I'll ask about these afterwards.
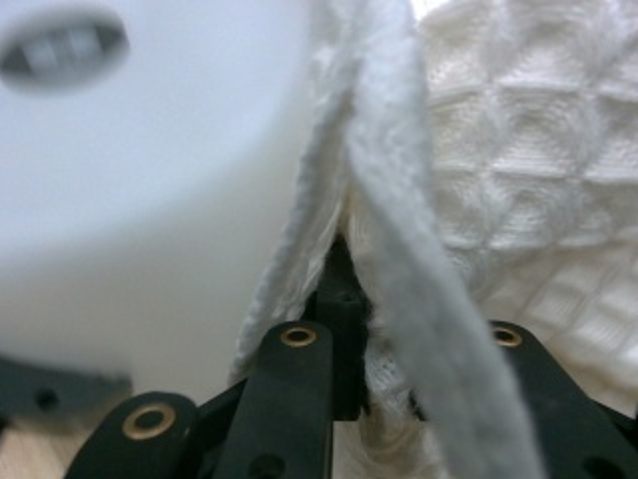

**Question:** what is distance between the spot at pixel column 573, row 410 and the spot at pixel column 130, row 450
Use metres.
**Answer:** Close to 0.056 m.

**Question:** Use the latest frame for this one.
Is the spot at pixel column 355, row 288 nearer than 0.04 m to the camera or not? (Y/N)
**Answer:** N

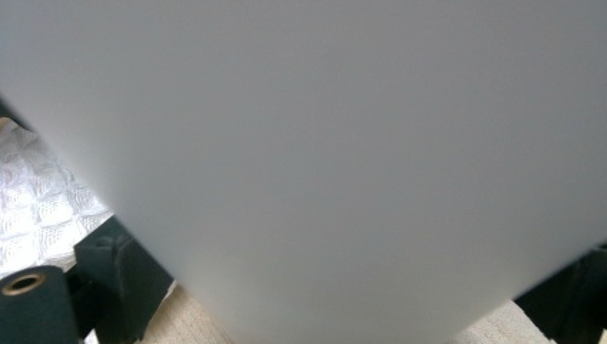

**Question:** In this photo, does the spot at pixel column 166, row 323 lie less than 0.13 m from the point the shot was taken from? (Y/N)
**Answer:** Y

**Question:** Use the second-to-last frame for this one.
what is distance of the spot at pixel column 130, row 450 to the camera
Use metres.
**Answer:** 0.054 m.

